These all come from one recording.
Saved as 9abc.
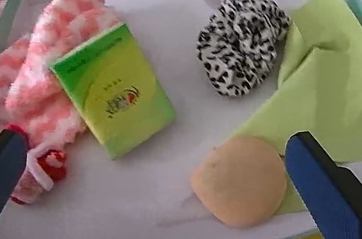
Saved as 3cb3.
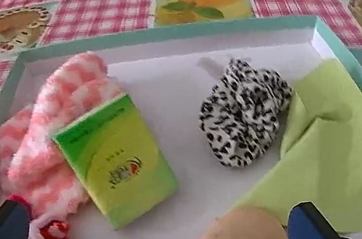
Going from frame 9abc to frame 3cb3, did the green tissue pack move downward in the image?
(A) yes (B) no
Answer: A
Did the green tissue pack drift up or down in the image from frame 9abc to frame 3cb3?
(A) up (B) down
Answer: B
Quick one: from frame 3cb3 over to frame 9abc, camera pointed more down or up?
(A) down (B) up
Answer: A
